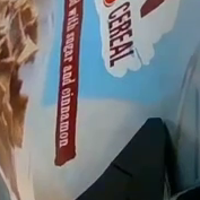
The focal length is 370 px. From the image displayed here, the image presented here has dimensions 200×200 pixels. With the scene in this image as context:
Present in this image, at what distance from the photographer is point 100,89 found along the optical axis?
125mm

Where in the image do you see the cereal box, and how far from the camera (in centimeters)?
[153,21], 11.0 centimeters

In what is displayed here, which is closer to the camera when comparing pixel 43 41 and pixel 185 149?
pixel 185 149

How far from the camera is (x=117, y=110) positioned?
118mm

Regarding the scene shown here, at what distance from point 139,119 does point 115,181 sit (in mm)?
42

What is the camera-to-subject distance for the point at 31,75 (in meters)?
0.162

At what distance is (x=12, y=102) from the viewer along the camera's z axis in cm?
17.2

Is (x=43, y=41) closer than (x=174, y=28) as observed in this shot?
No

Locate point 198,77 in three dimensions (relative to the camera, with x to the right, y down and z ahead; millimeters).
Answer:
(25, -6, 89)

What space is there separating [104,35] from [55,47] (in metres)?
0.029

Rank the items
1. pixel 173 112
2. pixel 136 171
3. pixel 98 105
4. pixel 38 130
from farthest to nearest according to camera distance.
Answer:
pixel 38 130 → pixel 98 105 → pixel 173 112 → pixel 136 171

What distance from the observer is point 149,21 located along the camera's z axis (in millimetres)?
111

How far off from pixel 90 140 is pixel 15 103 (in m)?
0.058

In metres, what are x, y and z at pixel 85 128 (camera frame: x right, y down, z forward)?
(-0.005, 0.010, 0.128)

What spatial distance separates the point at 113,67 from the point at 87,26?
0.023 metres

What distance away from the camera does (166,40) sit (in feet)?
0.341

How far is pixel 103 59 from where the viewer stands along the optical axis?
4.98 inches

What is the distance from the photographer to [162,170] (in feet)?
0.247
